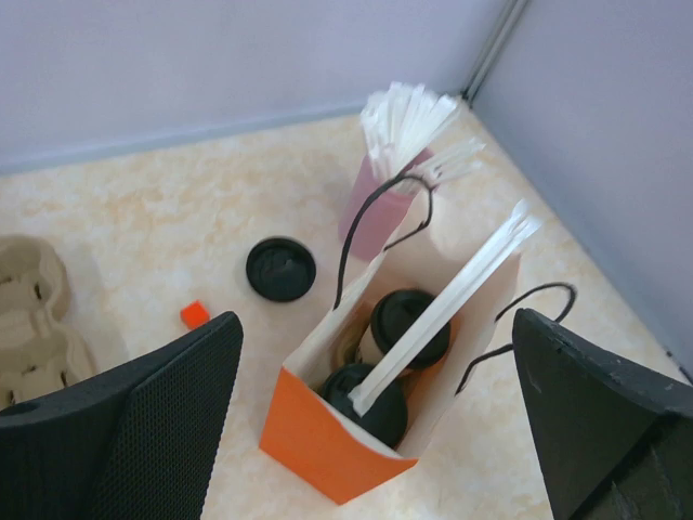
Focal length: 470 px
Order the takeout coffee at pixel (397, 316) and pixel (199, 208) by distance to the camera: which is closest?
The takeout coffee at pixel (397, 316)

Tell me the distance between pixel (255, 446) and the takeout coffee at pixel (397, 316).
21.9 centimetres

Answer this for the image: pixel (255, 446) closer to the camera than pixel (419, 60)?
Yes

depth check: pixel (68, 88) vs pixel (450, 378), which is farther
Pixel (68, 88)

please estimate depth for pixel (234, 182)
72.2 centimetres

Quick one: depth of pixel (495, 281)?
42.4 centimetres

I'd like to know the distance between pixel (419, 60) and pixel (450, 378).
68.5 centimetres

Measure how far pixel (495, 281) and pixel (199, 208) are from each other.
44.1 centimetres

